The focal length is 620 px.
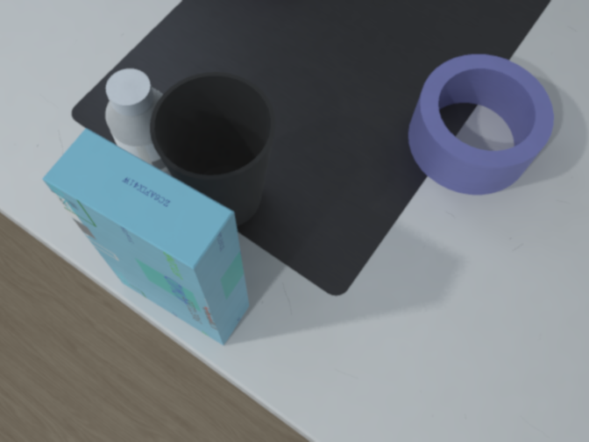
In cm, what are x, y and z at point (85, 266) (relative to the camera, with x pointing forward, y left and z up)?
(47.5, 16.1, -3.5)

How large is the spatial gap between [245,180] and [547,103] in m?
0.253

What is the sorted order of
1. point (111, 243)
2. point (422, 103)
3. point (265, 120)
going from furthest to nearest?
point (422, 103) → point (265, 120) → point (111, 243)

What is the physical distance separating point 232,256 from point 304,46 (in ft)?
0.931

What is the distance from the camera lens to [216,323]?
39.3 centimetres

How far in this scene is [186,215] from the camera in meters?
0.303

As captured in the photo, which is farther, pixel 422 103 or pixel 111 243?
pixel 422 103

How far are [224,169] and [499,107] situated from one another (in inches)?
9.46

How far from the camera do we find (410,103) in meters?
0.540

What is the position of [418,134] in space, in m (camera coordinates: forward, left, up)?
(0.495, -0.099, 0.069)

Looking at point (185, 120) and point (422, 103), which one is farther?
point (422, 103)

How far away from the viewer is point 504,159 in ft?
1.527

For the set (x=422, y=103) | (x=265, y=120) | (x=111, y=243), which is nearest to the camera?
(x=111, y=243)

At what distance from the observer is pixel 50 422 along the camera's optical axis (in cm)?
132.5

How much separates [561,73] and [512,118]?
8.0cm

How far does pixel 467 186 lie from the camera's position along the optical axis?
1.622 ft

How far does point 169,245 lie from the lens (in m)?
0.297

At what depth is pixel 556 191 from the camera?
51.0 cm

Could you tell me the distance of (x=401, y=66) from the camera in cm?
55.6

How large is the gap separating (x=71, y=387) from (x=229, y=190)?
1.115 m

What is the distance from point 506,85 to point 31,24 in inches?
16.69

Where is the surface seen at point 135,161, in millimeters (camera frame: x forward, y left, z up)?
(314, 81, 30)

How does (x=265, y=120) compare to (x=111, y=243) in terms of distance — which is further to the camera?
(x=265, y=120)
